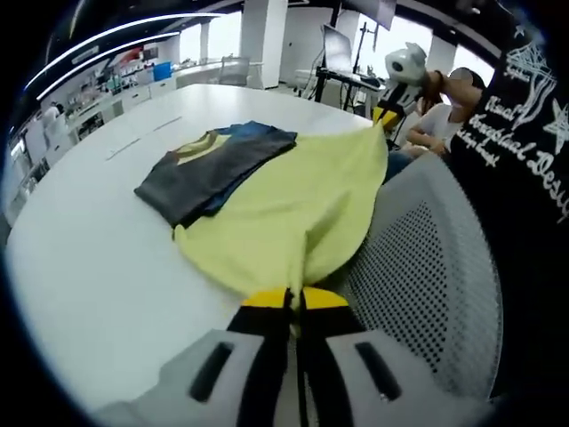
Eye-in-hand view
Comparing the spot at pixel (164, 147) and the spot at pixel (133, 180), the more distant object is the spot at pixel (164, 147).
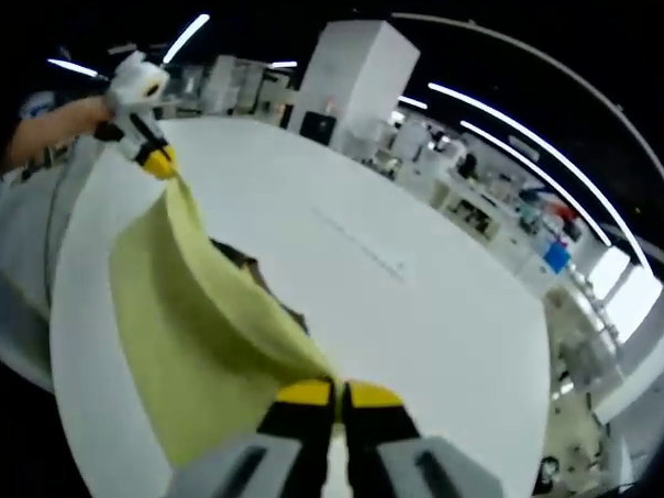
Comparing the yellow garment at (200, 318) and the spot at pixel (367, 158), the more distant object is the spot at pixel (367, 158).
